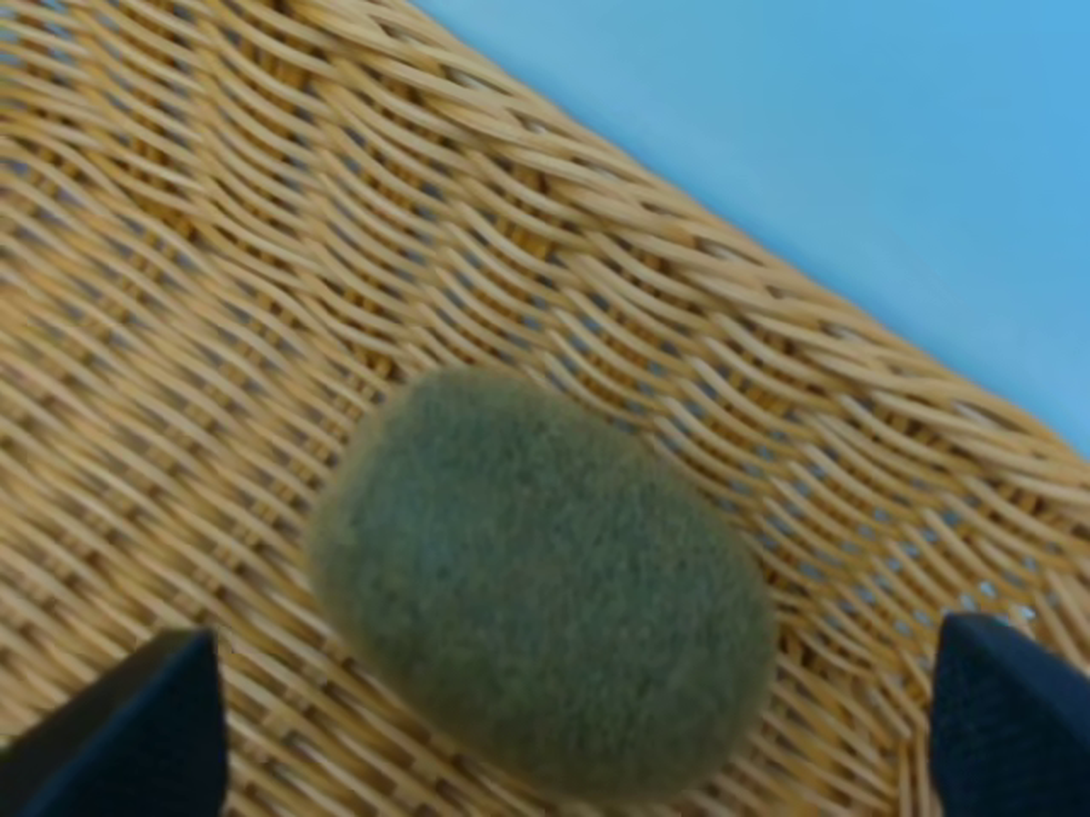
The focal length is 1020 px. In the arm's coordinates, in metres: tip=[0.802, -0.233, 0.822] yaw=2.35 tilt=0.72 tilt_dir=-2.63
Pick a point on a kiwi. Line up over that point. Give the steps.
Kiwi: pixel (545, 579)
Where the gripper would land: (531, 689)
Gap right in the picture ≈ 0.001 m
Gap up in the picture ≈ 0.016 m
Picture right, in the arm's axes = (cos(yaw), sin(yaw)) = (cos(2.35), sin(2.35)) = (-0.703, 0.711)
Picture up, in the arm's axes = (-sin(yaw), cos(yaw)) = (-0.711, -0.703)
Move = gap right × picture right + gap up × picture up = 0.001 × (-0.703, 0.711) + 0.016 × (-0.711, -0.703) = (-0.012, -0.011) m
Target = tip + move = (0.802, -0.233) + (-0.012, -0.011) = (0.790, -0.244) m
Length of the move = √((-0.012)² + (-0.011)²) = 0.016 m
Already lined up (within 0.02 m)? 0.016 < 0.02, so yes
